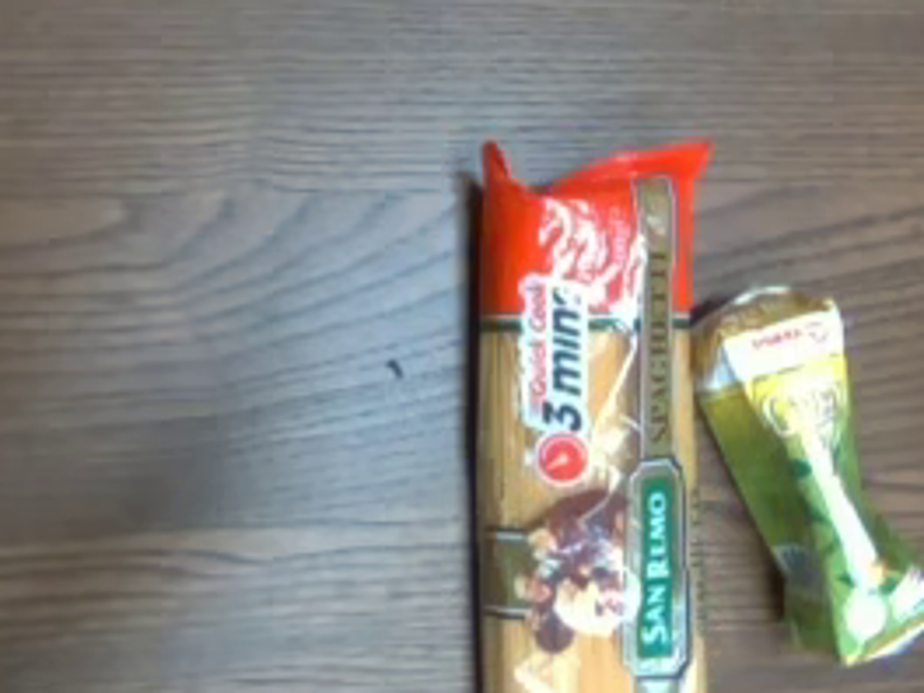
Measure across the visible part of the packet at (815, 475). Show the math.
Physical size ≈ 13.9 cm
Edge pixels: (742, 295), (887, 652)
Size in pixels = √((887 - 742)² + (652 - 295)²) = 385 px
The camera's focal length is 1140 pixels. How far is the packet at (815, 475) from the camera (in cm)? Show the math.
Distance from the camera = focal length · physical size / size in pixels = 1140 · 13.9 / 385 = 41.2 cm
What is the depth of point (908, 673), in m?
0.464
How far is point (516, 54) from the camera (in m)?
0.453
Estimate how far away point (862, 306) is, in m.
0.472
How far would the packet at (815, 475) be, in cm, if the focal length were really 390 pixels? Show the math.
Distance from the camera = focal length · physical size / size in pixels = 390 · 13.9 / 385 = 14.1 cm
